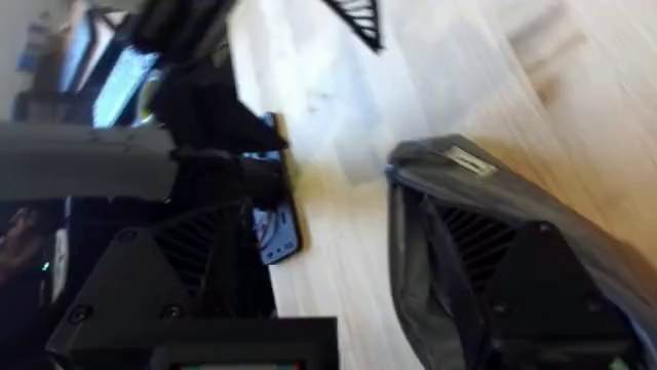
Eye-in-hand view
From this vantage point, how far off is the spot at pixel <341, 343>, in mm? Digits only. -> 398
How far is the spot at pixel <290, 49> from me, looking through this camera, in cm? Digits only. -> 52.7
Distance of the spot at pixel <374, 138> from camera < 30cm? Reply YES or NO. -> NO
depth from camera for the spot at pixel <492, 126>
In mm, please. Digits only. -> 320
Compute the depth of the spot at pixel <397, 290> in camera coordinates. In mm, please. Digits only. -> 254
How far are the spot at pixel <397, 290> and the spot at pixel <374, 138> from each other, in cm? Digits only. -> 19.3
